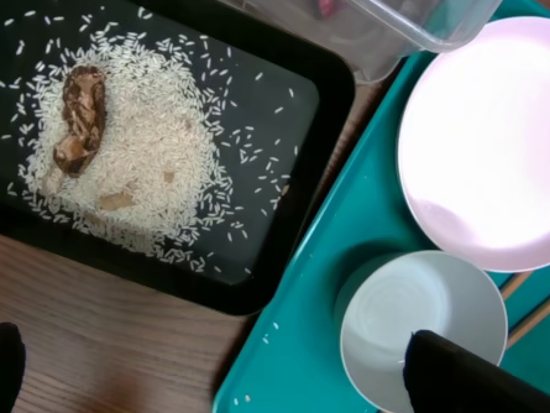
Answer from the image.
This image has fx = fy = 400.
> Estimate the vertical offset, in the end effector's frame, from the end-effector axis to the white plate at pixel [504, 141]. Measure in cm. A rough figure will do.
down 2
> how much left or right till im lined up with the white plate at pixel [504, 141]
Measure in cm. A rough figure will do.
right 22
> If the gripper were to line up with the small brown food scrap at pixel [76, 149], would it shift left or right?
left
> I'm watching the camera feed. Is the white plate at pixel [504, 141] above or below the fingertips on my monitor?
above
